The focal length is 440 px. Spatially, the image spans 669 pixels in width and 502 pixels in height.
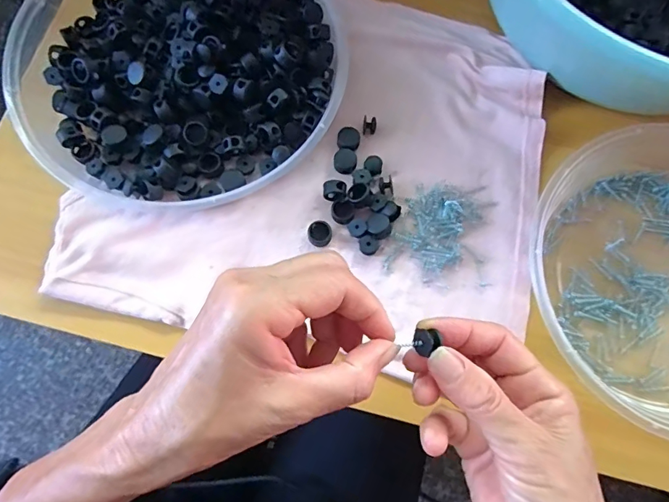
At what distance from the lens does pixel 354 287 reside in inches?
7.77

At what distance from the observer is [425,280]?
1.024ft

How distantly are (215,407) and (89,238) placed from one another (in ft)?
0.632

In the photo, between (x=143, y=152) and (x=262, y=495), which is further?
(x=262, y=495)

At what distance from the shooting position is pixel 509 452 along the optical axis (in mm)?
195

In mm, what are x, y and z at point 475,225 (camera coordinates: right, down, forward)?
(103, -19, 320)

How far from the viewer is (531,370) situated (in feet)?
0.730

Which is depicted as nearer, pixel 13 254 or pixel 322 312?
pixel 322 312

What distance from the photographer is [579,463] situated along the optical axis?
0.198 meters

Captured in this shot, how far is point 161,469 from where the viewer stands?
186 mm

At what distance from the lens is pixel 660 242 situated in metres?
0.319

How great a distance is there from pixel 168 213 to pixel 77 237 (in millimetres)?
63

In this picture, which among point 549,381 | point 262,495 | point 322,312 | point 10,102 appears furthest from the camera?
point 262,495

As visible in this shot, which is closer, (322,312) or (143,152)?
(322,312)

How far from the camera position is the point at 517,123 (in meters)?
0.336

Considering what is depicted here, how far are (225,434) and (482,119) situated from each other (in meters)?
0.287

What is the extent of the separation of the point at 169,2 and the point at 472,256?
0.957 feet

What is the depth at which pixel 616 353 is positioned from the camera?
0.976 ft

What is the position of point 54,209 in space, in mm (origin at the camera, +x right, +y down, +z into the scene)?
(-199, -29, 317)

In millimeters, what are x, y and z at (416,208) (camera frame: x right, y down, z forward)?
(60, -31, 321)

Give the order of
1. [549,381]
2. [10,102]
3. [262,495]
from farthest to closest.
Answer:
1. [262,495]
2. [10,102]
3. [549,381]

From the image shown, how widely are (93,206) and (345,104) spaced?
0.199 metres

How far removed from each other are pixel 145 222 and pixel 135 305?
0.194ft
